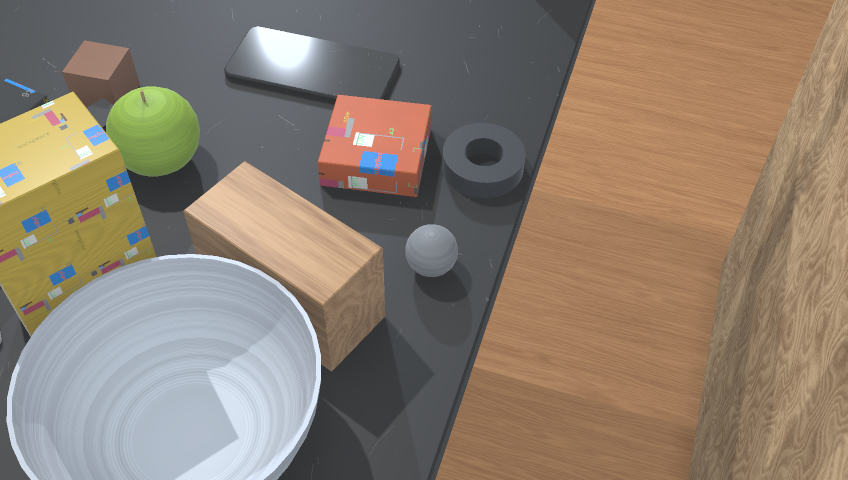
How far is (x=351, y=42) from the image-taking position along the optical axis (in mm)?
892

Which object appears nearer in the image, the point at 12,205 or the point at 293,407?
the point at 12,205

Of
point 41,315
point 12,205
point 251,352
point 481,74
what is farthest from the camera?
point 481,74

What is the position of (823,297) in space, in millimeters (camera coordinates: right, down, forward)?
(385, 55, 912)

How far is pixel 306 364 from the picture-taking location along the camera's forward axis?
24.22 inches

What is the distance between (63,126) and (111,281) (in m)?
0.110

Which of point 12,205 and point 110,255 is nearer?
point 12,205

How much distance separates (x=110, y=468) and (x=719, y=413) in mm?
957

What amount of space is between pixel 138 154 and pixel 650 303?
1134mm

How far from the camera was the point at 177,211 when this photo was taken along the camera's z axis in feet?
2.497

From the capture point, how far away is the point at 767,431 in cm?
100.3

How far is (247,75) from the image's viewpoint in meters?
0.850

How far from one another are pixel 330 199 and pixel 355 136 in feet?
0.183

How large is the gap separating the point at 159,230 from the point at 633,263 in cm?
114.2

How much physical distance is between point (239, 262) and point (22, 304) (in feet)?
0.450

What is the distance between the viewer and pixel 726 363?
1.387m

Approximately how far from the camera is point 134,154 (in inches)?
29.14

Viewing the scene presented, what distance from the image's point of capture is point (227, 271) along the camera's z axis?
0.637 metres

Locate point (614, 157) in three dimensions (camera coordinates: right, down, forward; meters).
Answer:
(0.380, -0.165, 1.889)

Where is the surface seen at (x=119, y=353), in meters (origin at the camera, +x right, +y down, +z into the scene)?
(-0.208, 0.078, 0.648)

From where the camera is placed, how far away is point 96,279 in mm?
621

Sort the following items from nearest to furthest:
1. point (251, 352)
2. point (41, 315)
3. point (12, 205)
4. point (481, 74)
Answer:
1. point (12, 205)
2. point (41, 315)
3. point (251, 352)
4. point (481, 74)

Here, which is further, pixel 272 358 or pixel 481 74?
pixel 481 74
